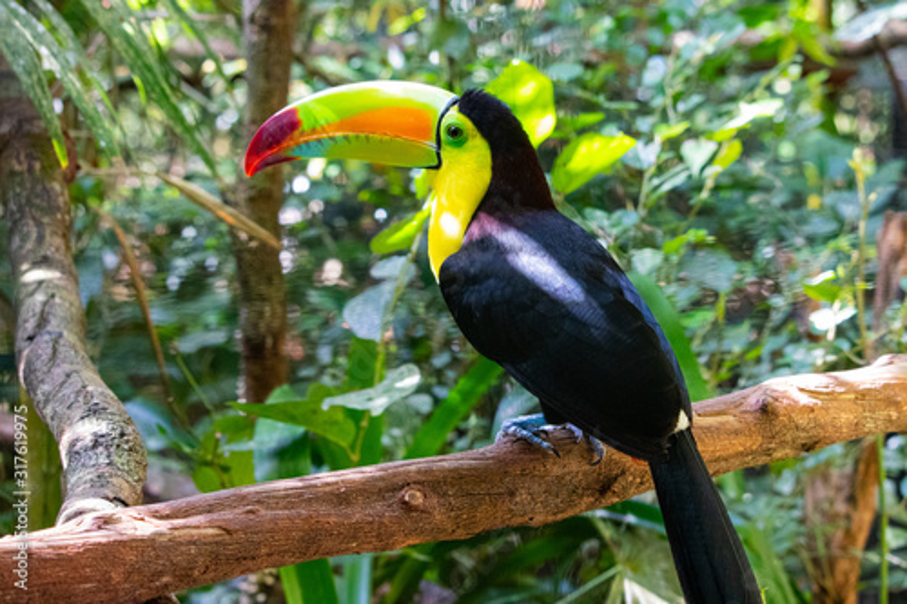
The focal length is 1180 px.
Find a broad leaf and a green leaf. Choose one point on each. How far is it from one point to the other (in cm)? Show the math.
Broad leaf: at (305, 414), depth ≈ 91.3 cm
Green leaf: at (673, 334), depth ≈ 94.0 cm
Offset across the image ≈ 29.7 cm
Depth offset = 94.0 - 91.3 = 2.7 cm
Total distance = √(offset across the image² + depth offset²) = √(29.7² + 2.7²) = 29.8 cm
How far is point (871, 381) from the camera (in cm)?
89.7
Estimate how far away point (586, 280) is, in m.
0.808
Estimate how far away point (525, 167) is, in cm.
87.4
